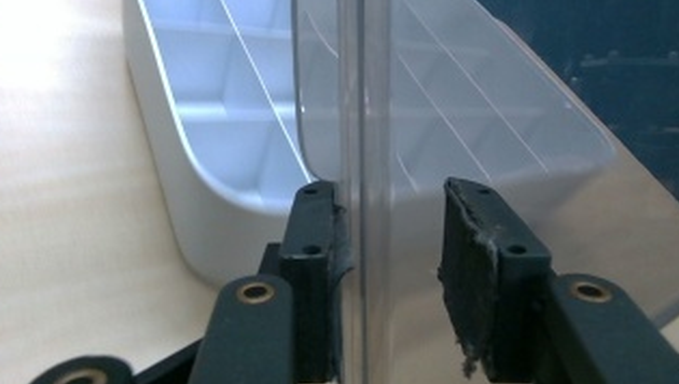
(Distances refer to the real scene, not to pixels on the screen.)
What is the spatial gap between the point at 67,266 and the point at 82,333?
0.114ft

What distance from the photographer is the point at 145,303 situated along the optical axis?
0.227m

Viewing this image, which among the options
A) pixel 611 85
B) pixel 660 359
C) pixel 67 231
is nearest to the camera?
pixel 660 359

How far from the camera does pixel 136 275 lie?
23.4 centimetres

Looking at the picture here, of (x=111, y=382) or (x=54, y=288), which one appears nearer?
(x=111, y=382)

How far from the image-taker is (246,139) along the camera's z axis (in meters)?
0.280

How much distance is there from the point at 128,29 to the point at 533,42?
0.821ft

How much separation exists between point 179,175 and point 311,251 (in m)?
0.157

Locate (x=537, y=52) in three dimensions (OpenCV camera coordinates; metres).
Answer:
(0.073, -0.051, 0.167)

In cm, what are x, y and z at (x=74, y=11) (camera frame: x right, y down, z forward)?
(-19.2, -13.0, 33.8)

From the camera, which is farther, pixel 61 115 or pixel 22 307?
pixel 61 115

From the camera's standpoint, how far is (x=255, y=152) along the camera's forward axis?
280mm

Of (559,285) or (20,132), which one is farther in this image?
(20,132)

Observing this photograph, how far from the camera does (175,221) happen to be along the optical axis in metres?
0.242

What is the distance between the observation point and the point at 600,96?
0.603 feet

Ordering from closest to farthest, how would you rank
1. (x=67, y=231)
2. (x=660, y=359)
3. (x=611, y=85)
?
(x=660, y=359), (x=611, y=85), (x=67, y=231)

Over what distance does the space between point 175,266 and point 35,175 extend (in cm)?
8.8

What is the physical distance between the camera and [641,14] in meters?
0.179

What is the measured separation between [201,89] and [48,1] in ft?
0.439

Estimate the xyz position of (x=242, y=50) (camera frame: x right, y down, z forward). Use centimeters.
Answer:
(-6.3, -9.2, 30.3)

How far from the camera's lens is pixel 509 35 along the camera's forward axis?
0.161 metres

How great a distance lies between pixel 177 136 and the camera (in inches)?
8.08

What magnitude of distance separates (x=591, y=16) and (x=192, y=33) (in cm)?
22.9
